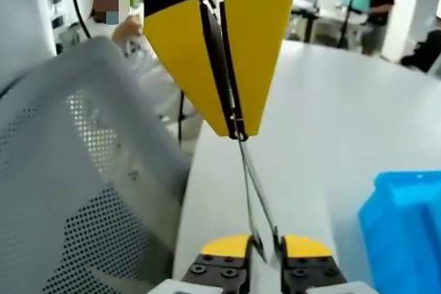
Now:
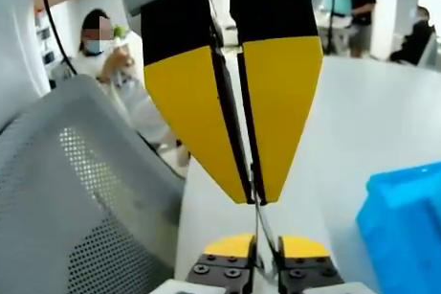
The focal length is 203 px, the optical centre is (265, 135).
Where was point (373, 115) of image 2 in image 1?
[381, 115]
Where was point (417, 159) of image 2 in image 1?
[418, 165]
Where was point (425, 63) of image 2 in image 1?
[434, 73]
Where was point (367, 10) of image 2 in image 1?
[385, 10]
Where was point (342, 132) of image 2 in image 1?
[350, 127]
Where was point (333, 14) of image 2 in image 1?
[350, 10]
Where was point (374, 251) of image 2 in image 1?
[372, 247]
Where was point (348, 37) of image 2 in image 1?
[362, 34]
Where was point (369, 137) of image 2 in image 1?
[375, 136]
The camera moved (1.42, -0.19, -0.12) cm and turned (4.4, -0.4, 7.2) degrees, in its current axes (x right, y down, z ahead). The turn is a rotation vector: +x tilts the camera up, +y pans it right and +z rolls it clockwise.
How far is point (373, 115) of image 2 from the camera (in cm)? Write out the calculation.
Match in image 1: (381, 115)
Lens distortion: too large to triangulate
Depth ≈ 33.5 cm
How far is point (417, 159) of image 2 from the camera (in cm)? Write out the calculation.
Match in image 1: (418, 165)
Lens distortion: too large to triangulate
Depth ≈ 23.7 cm
